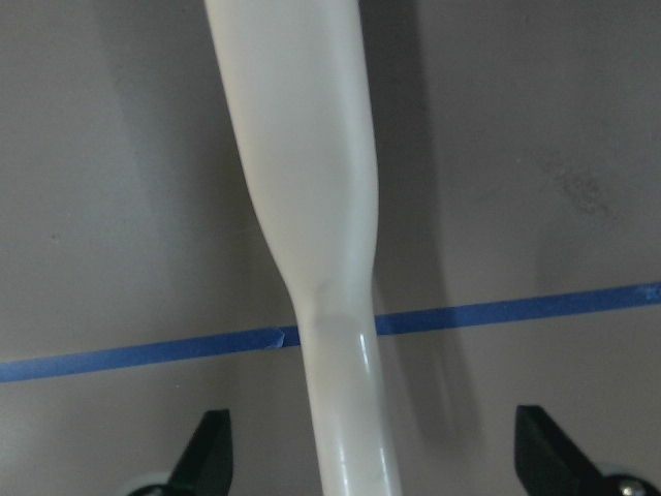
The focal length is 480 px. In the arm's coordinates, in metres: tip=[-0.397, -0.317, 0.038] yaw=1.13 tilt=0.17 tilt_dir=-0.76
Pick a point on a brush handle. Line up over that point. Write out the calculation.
Brush handle: at (290, 54)
Going straight down, the gripper lands at: (370, 421)
Offset right in the picture ≈ -0.021 m
Offset up in the picture ≈ 0.114 m
Picture right, in the arm's axes = (cos(yaw), sin(yaw)) = (cos(1.13), sin(1.13)) = (0.427, 0.904)
Picture up, in the arm's axes = (-sin(yaw), cos(yaw)) = (-0.904, 0.427)
Move = offset right * picture right + offset up * picture up = -0.021 * (0.427, 0.904) + 0.114 * (-0.904, 0.427) = (-0.112, 0.030) m
Goal = tip + move = (-0.397, -0.317) + (-0.112, 0.030) = (-0.509, -0.287) m
Length of the move = sqrt((-0.112)^2 + 0.030^2) = 0.116 m
Already lined up (within 0.02 m)? 0.116 >= 0.02, so no
